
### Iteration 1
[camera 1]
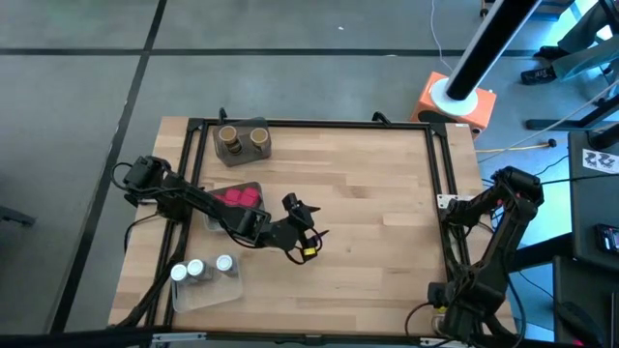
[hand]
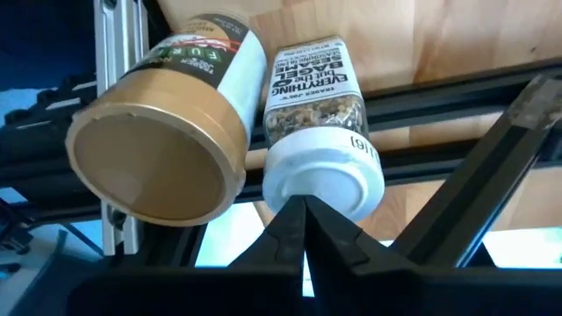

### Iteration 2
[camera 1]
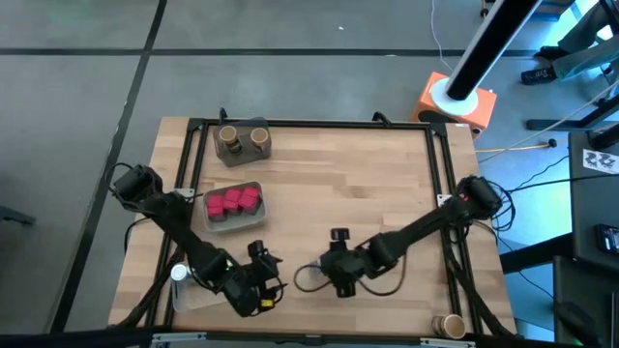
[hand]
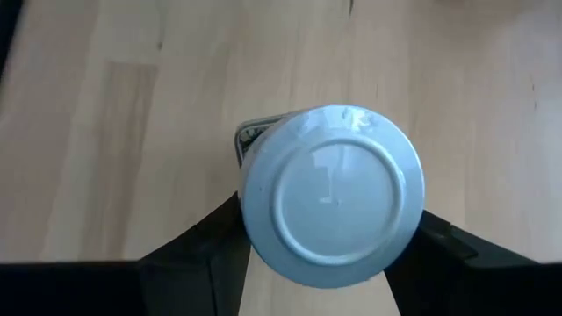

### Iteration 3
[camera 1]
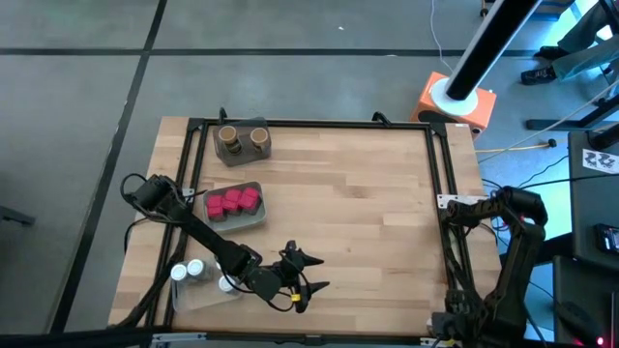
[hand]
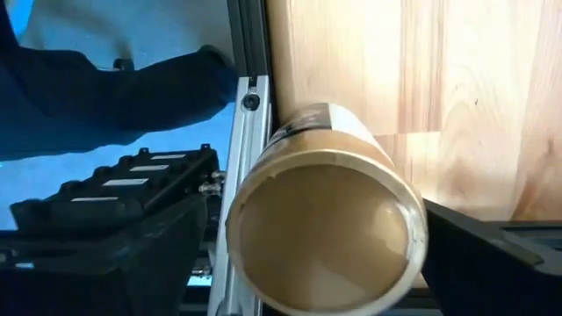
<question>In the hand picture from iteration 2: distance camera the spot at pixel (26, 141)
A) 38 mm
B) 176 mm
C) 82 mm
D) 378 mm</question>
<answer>B) 176 mm</answer>
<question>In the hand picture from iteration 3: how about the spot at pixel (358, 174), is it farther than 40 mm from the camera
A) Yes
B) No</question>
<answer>A) Yes</answer>
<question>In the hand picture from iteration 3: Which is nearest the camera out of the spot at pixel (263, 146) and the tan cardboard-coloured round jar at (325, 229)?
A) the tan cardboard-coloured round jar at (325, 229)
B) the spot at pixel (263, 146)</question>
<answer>A) the tan cardboard-coloured round jar at (325, 229)</answer>
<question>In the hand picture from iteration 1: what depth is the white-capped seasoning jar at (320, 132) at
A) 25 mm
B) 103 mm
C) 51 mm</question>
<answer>B) 103 mm</answer>
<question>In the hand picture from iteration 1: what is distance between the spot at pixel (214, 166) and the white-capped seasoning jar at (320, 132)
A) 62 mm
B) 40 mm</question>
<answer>B) 40 mm</answer>
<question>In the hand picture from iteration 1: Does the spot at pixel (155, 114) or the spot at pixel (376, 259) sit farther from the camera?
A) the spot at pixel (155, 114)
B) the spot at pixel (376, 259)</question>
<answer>A) the spot at pixel (155, 114)</answer>
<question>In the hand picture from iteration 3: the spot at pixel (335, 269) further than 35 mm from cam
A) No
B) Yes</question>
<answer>B) Yes</answer>
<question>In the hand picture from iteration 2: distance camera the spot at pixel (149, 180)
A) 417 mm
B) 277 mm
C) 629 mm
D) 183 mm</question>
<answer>D) 183 mm</answer>
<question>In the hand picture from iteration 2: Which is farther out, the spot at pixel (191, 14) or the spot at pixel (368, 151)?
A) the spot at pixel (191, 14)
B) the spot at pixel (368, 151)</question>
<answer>A) the spot at pixel (191, 14)</answer>
